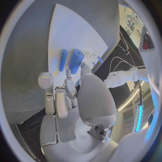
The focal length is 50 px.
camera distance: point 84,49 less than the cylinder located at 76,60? Nope
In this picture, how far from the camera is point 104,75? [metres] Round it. About 0.74 m
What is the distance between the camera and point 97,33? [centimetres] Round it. About 11 cm
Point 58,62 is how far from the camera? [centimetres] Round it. About 11 cm
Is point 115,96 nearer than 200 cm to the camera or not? Yep
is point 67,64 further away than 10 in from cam Nope
